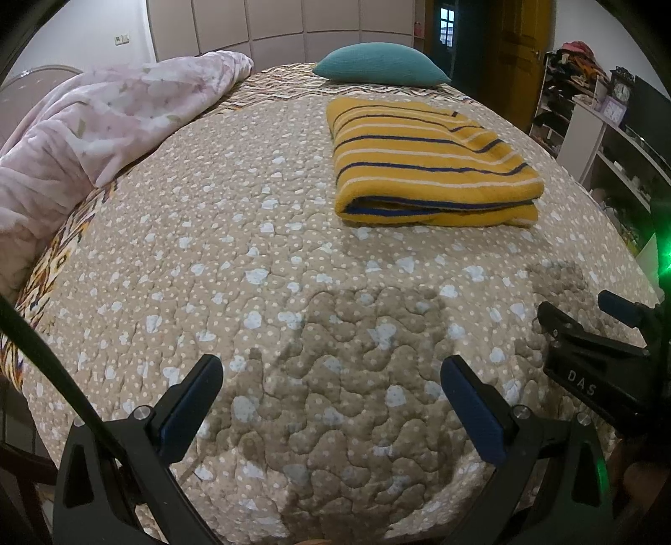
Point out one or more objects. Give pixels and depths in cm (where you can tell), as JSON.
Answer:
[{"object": "teal pillow", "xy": [380, 65], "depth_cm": 56.9}, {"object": "beige dotted quilt", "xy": [252, 294], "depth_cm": 17.9}, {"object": "pink floral blanket", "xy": [97, 126]}]

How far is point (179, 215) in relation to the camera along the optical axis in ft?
0.815

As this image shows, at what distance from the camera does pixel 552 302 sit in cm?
16.0

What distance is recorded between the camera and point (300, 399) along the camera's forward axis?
0.135 meters

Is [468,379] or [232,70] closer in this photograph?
[468,379]

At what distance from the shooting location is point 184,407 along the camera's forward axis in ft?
0.219

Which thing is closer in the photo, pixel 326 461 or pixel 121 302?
pixel 326 461

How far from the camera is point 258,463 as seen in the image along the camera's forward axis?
113 millimetres

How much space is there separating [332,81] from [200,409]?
941 mm

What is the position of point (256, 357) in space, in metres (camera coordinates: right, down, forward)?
(-0.048, 0.048, 0.150)

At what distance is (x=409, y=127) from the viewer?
0.772 feet

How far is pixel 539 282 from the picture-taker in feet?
0.565

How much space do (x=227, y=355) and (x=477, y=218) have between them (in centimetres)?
23.3

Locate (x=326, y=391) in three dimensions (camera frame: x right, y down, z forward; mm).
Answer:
(-4, 64, 138)

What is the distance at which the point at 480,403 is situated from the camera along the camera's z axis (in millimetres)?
68

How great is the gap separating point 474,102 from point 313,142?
61.5 cm

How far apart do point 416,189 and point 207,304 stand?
0.600 ft

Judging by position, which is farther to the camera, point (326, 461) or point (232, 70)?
point (232, 70)
